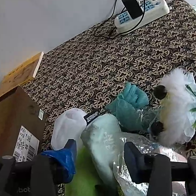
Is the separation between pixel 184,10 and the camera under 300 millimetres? No
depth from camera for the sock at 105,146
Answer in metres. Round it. 0.23 metres
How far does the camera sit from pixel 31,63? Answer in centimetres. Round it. 81 centimetres
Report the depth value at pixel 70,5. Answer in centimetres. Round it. 70 centimetres
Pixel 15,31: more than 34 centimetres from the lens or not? Yes
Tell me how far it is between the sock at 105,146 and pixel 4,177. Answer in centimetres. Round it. 17 centimetres
